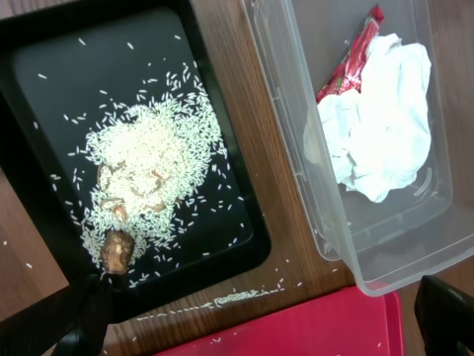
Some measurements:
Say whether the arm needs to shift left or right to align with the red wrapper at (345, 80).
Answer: right
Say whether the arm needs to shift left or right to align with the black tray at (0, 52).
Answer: left
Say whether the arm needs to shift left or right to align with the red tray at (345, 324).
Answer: right
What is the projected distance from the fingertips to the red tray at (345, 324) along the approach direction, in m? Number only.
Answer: 0.223
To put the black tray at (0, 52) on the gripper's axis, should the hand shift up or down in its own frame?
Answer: up
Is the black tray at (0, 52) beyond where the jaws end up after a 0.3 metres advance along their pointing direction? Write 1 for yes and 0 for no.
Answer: 0
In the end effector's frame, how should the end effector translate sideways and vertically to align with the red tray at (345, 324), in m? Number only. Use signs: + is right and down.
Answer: 0.109, 0.287
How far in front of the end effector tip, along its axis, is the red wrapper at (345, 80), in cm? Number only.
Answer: 25.4
